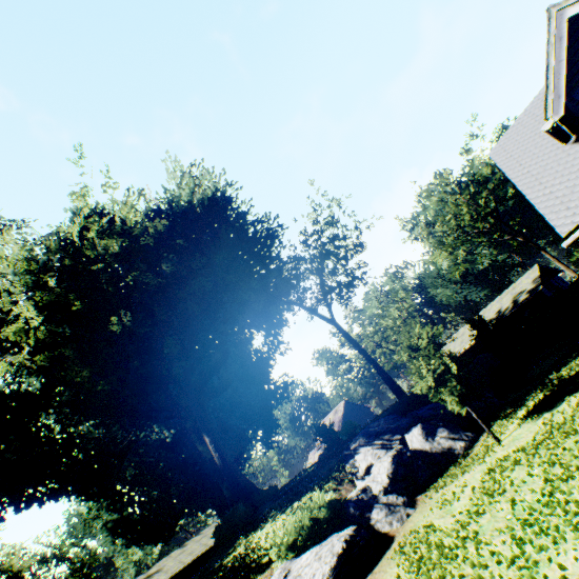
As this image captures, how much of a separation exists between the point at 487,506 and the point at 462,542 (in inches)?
50.1

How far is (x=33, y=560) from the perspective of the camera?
1612 inches

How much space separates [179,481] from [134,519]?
19.2 feet

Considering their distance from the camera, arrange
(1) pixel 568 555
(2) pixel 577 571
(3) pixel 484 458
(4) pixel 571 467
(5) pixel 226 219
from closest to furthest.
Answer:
(2) pixel 577 571
(1) pixel 568 555
(4) pixel 571 467
(3) pixel 484 458
(5) pixel 226 219

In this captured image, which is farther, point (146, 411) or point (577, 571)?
point (146, 411)

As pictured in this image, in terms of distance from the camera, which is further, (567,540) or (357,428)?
(357,428)

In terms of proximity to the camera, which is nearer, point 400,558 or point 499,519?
point 499,519

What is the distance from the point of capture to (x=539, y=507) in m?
6.25

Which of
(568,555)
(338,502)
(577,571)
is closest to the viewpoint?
(577,571)

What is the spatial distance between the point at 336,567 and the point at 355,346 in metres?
18.2

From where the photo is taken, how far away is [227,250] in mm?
26896

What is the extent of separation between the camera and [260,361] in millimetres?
40289

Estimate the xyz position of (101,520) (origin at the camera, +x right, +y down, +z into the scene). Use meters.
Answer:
(-18.30, 22.54, 33.10)

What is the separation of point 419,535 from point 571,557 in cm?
540

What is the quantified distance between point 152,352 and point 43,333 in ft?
20.5

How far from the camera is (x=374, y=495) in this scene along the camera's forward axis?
41.7 ft

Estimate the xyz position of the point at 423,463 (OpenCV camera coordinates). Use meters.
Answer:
(5.37, 6.96, 13.22)

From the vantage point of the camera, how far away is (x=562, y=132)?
7.90 meters

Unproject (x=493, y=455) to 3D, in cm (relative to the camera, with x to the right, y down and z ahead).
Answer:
(673, 547, 1086)

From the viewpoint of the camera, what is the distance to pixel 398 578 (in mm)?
7738

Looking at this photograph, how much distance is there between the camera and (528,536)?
5.59m

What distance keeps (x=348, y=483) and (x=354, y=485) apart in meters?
0.28

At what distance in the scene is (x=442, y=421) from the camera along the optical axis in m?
16.1
